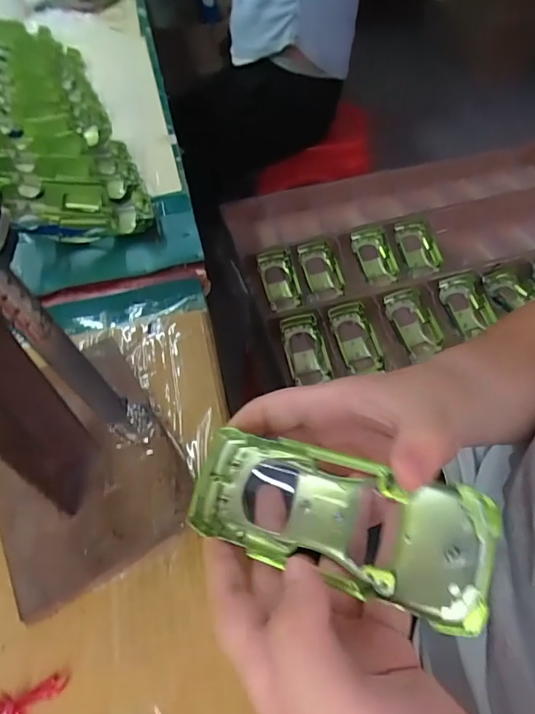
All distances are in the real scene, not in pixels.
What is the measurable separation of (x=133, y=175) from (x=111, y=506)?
364 millimetres

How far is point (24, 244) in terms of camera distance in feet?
1.407

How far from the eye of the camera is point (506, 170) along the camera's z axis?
898 mm

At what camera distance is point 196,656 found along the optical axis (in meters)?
0.209

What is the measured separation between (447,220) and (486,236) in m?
0.098

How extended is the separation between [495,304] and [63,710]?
663mm

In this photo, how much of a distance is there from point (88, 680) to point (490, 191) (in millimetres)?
981

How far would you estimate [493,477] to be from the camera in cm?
34.9

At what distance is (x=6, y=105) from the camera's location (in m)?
0.548

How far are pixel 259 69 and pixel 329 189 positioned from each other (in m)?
0.370

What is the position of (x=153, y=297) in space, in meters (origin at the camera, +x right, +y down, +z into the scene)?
(-0.091, -0.048, 0.367)

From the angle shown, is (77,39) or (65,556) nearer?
(65,556)

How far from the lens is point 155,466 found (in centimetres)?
26.1

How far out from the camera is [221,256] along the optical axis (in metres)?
0.833

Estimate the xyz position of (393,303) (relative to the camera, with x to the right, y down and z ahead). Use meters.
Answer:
(0.180, -0.076, 0.656)

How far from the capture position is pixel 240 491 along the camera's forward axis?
23.7cm

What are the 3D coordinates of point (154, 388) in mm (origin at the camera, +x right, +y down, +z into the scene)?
(-76, 21, 308)

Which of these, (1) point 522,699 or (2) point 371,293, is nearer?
(1) point 522,699

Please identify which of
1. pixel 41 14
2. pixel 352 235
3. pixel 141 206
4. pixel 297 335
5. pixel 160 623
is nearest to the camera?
pixel 160 623

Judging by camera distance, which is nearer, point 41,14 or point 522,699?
point 522,699

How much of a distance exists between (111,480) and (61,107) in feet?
1.613

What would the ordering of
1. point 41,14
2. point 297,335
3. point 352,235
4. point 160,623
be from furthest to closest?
point 41,14
point 352,235
point 297,335
point 160,623

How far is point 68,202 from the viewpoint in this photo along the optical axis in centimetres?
42.8
